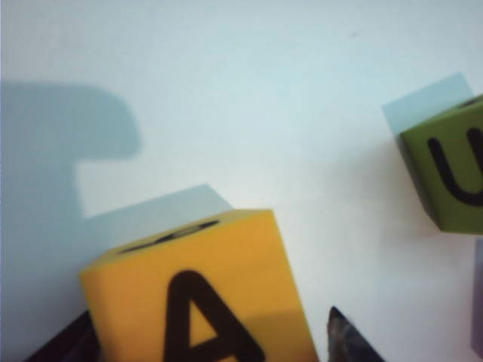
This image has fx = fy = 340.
[INFO] the lime green block @ <445, 145> offset from the jaw tips along pointing direction: 6.3 centimetres.
[INFO] claw alignment to the lime green block @ <445, 145>: Right: 8.7 centimetres, up: 2.6 centimetres.
